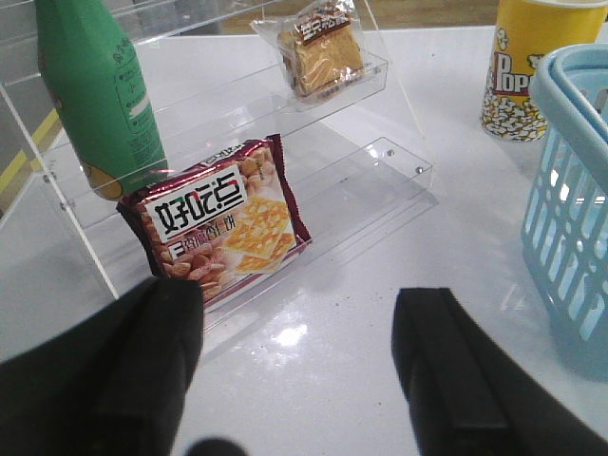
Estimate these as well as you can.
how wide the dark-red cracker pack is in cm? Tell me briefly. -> Maybe 13.8 centimetres.
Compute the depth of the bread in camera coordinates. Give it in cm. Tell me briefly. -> 46.2 centimetres or so.
